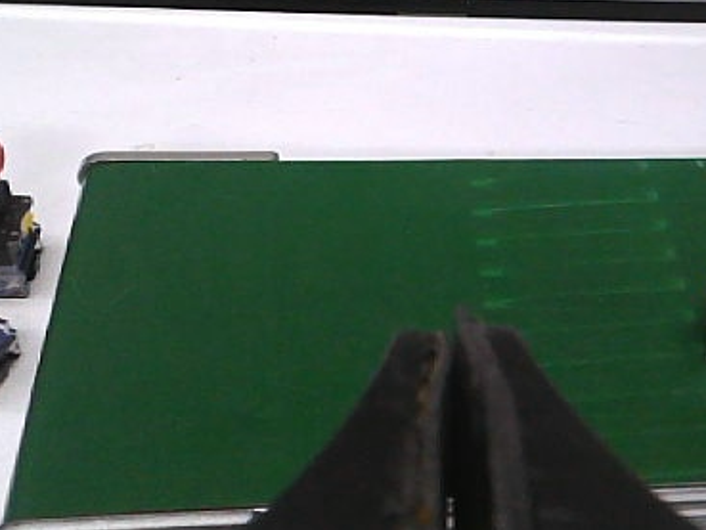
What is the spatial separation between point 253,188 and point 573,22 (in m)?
0.274

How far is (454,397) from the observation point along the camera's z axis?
11.6cm

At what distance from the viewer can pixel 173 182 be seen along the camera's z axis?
38.6 cm

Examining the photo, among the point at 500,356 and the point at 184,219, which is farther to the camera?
the point at 184,219

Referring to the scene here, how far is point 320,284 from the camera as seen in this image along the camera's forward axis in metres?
0.358

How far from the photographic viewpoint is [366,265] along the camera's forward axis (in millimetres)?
363

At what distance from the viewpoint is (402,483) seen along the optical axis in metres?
0.079

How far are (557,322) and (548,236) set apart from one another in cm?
4.1

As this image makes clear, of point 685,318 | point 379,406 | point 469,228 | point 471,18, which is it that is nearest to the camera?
point 379,406

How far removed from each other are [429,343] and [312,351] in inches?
9.08

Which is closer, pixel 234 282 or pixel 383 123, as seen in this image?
pixel 234 282

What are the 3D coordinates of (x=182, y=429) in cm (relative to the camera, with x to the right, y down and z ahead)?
(-5.5, 5.3, 32.3)

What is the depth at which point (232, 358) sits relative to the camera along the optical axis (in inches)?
13.33

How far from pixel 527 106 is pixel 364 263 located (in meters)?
0.198

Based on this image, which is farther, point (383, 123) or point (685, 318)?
point (383, 123)

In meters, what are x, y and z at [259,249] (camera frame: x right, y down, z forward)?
(-0.036, -0.006, 0.368)

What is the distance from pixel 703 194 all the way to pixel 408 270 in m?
0.132

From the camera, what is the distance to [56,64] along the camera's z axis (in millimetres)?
530

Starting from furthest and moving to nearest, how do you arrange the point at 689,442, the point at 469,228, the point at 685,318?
the point at 469,228, the point at 685,318, the point at 689,442

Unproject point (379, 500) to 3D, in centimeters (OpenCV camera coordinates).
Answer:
(0.2, 1.9, 7.7)

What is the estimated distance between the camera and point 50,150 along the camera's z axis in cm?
49.0

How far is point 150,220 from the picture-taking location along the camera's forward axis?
0.375 m
